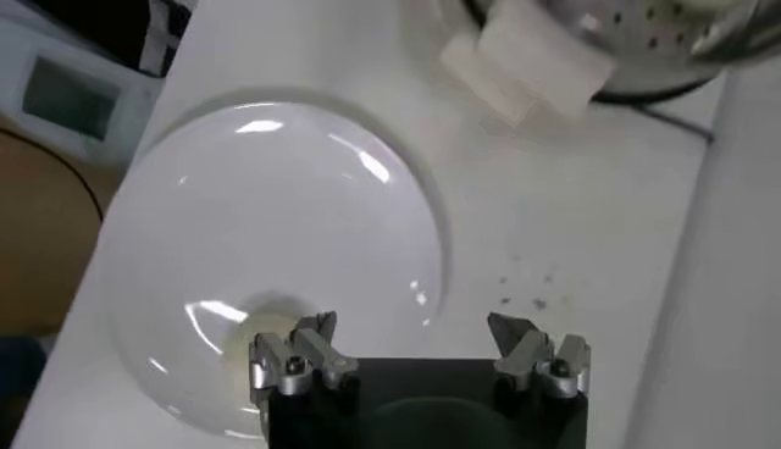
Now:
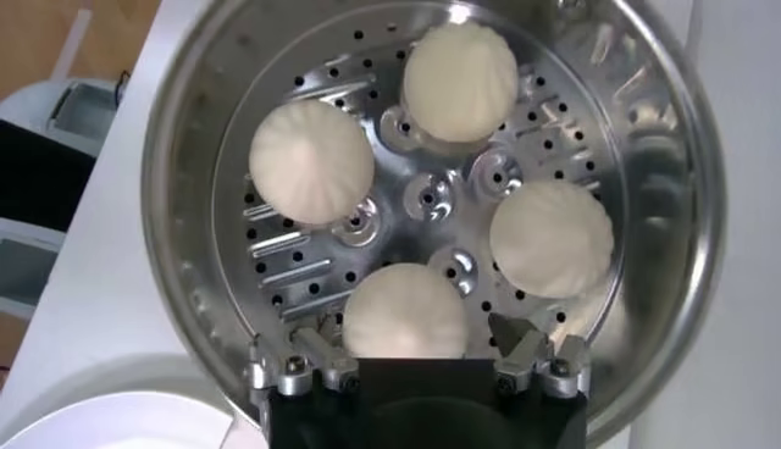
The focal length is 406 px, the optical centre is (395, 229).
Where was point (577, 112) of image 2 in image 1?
out of view
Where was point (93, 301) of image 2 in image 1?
[238, 34]
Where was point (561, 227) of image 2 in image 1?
out of view
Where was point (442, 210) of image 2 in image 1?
out of view
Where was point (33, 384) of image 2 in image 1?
[184, 100]
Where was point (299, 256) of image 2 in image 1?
out of view
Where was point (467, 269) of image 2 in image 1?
out of view
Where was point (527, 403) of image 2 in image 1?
on the gripper
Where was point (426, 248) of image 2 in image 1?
out of view
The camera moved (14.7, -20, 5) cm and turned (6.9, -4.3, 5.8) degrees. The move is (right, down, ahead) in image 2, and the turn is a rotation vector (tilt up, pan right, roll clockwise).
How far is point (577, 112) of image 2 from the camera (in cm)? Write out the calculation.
In image 1: out of view, so can't triangulate
Estimated depth ≈ 27.7 cm
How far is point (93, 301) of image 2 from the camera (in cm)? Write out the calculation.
In image 1: (238, 34)
Lens distortion: small
With the camera's turn undone = (238, 34) rotated by (-6.9, 4.3, -5.8) degrees = (263, 109)
Disparity in y = 109 - 301 = -192 px
Pixels from centre = 109 - 229 = -120 px
Depth = (focal length * move down - pixels from centre * move ahead) / disparity = (406 * (-20) - (-120) * 5) / (-192) = (-8120 - (-600)) / (-192) = -7520 / (-192) = 39.2 cm
